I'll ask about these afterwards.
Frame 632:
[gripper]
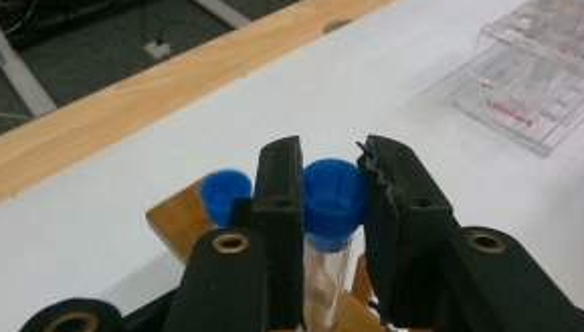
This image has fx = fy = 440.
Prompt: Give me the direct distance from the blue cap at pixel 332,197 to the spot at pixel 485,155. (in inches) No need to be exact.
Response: around 10 in

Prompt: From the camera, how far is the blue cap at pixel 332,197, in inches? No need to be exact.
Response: around 4 in

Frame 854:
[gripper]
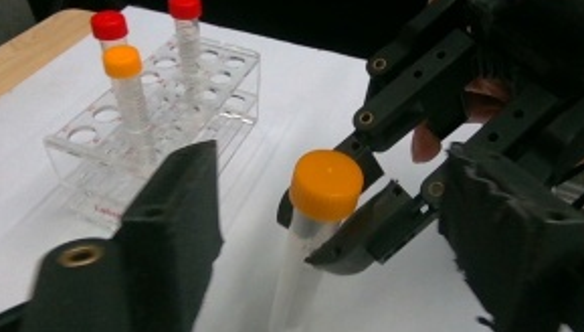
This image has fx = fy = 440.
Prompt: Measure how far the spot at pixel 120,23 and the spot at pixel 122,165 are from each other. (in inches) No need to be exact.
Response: around 3 in

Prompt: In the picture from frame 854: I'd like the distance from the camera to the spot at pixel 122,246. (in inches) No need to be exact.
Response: around 3 in

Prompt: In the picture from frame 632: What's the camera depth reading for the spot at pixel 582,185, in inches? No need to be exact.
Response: around 12 in

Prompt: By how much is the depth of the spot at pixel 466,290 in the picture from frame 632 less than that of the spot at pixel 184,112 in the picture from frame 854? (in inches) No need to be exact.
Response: 9 in

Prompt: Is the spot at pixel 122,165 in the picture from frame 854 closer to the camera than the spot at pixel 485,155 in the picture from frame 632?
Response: yes

